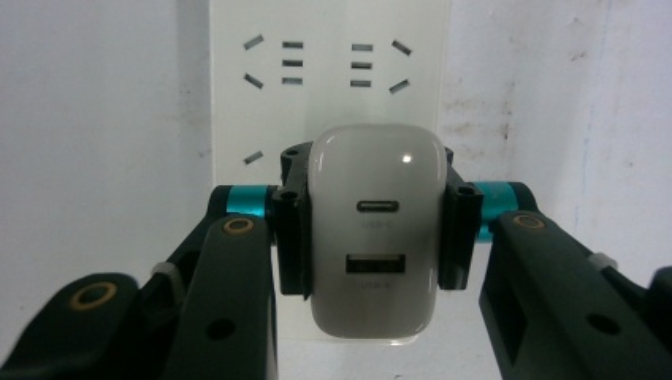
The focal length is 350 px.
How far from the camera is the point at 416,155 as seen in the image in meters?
0.081

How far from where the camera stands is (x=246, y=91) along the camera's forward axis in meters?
0.128

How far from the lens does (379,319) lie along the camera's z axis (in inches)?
3.53

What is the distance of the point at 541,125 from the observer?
0.158m

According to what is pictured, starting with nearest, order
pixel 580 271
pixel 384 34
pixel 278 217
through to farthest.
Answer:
pixel 580 271 → pixel 278 217 → pixel 384 34

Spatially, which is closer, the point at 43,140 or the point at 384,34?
the point at 384,34

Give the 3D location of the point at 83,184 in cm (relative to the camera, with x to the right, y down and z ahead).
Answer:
(-12.1, -0.2, 16.4)

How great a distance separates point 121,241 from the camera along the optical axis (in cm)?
16.9

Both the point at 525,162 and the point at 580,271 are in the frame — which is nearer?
the point at 580,271

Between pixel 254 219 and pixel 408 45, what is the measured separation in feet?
0.290

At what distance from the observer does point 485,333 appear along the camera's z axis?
17.5 centimetres

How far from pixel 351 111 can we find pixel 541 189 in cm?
10.2

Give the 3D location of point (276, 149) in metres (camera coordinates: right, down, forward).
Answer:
(-0.022, -0.015, 0.131)

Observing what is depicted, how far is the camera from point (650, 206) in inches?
6.44

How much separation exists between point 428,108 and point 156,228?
138 mm

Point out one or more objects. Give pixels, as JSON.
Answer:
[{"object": "white charger", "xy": [376, 230]}]

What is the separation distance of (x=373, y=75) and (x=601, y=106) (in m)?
0.112

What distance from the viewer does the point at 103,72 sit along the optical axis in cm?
15.6
